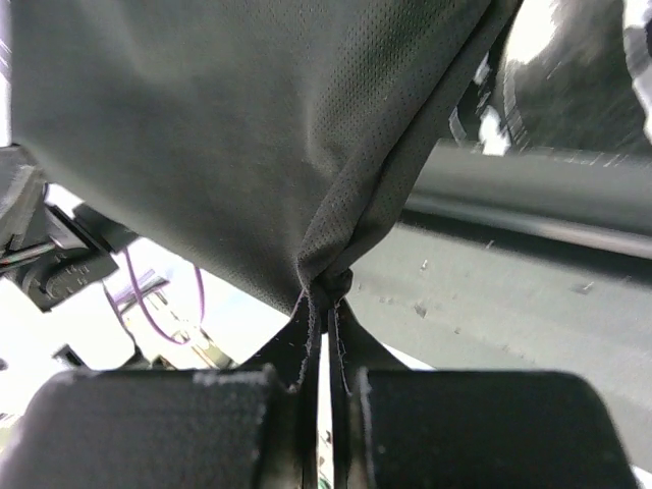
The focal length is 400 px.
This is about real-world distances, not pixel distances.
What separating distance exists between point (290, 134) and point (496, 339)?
134 millimetres

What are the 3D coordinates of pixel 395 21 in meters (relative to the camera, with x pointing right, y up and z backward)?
(0.018, 0.061, -0.106)

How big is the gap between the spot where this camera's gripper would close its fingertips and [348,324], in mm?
42

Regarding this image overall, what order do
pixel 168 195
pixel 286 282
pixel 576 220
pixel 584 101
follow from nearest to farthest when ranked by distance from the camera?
pixel 584 101
pixel 576 220
pixel 286 282
pixel 168 195

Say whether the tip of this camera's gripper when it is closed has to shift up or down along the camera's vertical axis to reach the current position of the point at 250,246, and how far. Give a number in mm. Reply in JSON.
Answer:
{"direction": "up", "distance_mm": 21}

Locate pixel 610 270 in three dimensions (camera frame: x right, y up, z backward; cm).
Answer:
(9.2, -0.7, -12.9)

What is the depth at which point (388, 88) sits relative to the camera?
0.368 ft

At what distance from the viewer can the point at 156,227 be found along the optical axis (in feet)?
0.579

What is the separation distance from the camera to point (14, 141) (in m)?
0.203

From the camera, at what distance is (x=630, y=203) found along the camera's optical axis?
0.368 ft

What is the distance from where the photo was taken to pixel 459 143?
0.438 ft

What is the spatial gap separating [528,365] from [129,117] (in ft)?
0.711

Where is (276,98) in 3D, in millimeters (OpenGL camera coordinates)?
(-19, 54, -143)

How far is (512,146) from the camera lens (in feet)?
0.401

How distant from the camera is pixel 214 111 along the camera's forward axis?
16.1cm

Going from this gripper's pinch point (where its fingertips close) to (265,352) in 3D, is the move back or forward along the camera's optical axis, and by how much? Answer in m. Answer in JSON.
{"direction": "back", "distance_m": 0.060}

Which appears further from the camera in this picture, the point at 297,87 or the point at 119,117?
the point at 119,117

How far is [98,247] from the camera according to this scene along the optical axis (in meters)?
0.363

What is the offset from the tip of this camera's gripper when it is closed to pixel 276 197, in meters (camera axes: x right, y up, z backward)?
(-0.019, 0.039, -0.004)

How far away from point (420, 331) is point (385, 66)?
0.530 ft

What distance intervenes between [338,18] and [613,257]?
0.114 m

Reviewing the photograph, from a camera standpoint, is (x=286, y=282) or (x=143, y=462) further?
(x=286, y=282)

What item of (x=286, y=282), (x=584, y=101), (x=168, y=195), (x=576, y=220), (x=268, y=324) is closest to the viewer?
(x=584, y=101)

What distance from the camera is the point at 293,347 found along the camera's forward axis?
0.300 feet

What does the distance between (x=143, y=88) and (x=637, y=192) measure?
0.612ft

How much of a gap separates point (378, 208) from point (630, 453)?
172 millimetres

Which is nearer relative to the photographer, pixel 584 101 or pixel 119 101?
pixel 584 101
